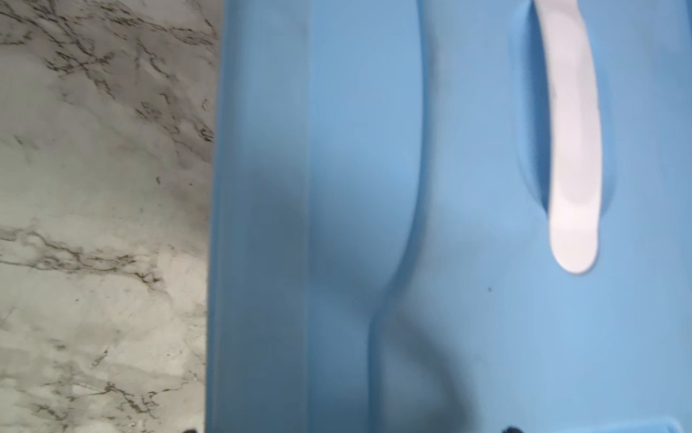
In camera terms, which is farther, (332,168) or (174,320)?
(174,320)

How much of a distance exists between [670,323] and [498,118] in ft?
0.343

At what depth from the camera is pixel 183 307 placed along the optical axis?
9.48 inches

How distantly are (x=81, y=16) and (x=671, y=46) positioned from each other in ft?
1.110

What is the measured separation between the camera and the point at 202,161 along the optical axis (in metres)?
0.261

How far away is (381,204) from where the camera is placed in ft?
0.338

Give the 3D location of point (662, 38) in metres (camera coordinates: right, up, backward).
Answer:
(0.148, 0.077, -0.173)

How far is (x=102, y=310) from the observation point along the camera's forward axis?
8.78 inches

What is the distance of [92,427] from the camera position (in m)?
0.211

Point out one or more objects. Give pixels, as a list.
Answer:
- blue lid (460, 316)

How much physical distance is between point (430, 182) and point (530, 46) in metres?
0.071

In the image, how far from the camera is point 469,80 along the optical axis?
0.124 meters

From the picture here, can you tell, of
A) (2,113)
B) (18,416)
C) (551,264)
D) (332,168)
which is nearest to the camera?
(332,168)

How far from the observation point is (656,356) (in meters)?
0.132

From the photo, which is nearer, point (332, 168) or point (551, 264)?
point (332, 168)

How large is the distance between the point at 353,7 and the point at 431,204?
5.8 cm

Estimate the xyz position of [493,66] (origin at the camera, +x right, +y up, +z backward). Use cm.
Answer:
(5.1, 4.8, -12.9)

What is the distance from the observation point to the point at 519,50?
13.5cm
